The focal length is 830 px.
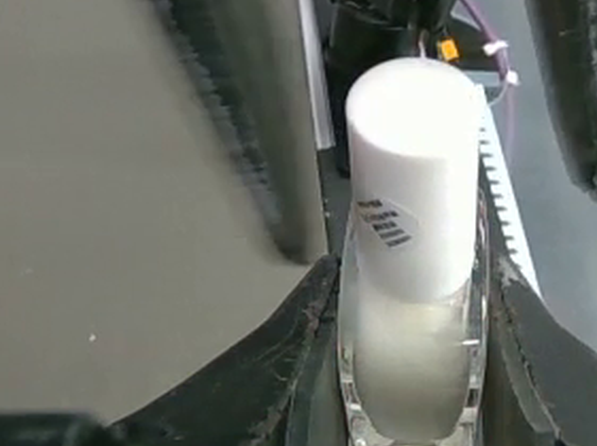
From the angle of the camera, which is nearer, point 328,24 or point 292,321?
point 292,321

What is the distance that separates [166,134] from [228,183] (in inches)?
2.03

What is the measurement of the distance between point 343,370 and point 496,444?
0.023m

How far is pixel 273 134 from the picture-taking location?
0.091 meters

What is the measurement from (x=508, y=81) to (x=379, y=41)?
12.2cm

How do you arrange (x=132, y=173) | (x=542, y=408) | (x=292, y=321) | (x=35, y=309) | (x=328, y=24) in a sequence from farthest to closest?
(x=328, y=24)
(x=132, y=173)
(x=35, y=309)
(x=292, y=321)
(x=542, y=408)

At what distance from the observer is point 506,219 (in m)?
0.533

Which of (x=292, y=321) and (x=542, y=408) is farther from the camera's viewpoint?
(x=292, y=321)

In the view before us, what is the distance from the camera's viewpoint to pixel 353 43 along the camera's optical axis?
53.5 centimetres

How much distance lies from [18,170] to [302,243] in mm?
439

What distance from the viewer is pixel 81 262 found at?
0.485m

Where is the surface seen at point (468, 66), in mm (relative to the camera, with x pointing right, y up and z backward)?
(124, 114, -593)

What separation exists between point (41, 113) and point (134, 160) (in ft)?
0.215

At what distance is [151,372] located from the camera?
45.9cm

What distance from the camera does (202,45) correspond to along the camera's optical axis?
0.279 feet

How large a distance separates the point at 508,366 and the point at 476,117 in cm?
2.9

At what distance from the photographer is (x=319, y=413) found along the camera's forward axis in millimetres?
97

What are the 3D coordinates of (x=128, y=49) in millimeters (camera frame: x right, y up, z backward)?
(-112, 116, -565)

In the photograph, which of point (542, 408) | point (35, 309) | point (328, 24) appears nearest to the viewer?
point (542, 408)

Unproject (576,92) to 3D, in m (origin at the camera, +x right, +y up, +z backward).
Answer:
(0.031, 0.014, -0.088)

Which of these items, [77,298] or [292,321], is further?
[77,298]

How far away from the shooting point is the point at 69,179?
51.0cm

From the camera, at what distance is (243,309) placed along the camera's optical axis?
19.01 inches
